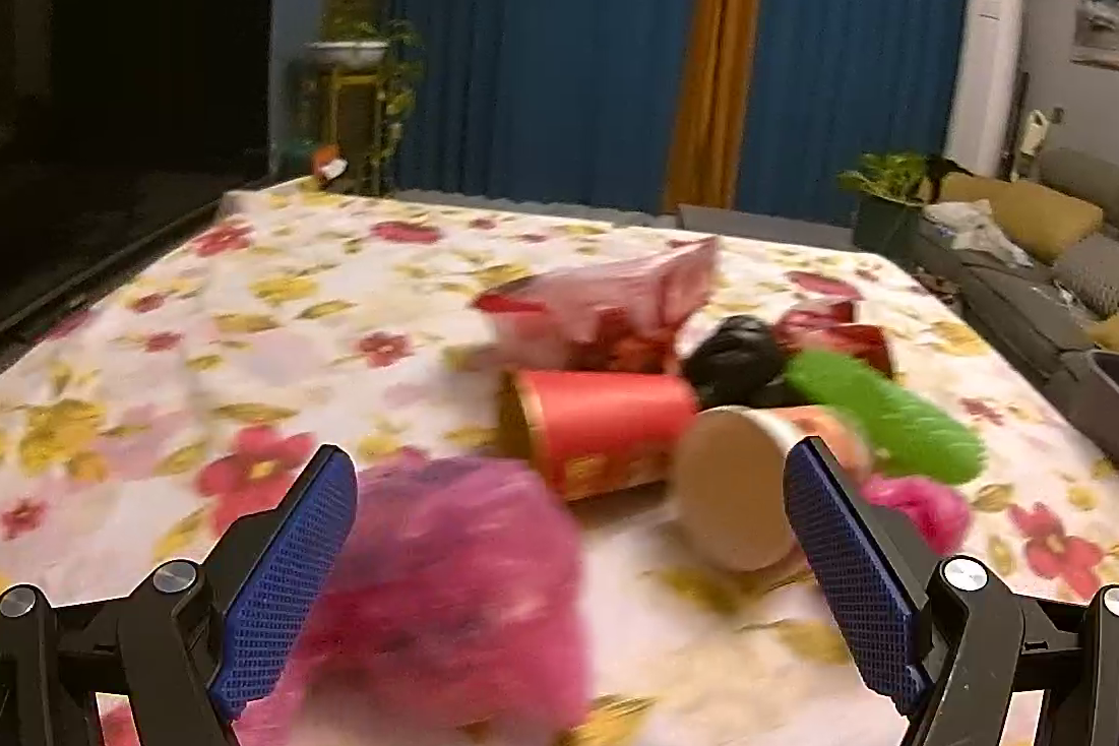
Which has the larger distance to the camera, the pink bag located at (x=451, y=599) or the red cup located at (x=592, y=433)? the red cup
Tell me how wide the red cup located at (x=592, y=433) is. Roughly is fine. approximately 56 mm
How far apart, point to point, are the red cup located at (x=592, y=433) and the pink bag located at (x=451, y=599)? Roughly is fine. approximately 109 mm
